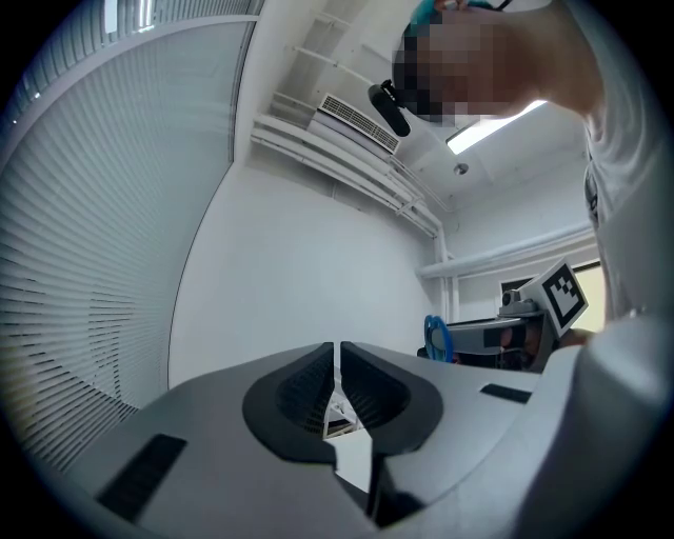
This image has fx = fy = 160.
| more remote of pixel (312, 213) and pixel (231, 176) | Pixel (312, 213). |
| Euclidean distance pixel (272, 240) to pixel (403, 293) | 1.74m. |
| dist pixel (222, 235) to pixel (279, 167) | 0.98m. |
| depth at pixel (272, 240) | 1.34m. |
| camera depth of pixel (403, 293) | 2.05m. |
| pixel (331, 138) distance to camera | 1.22m. |
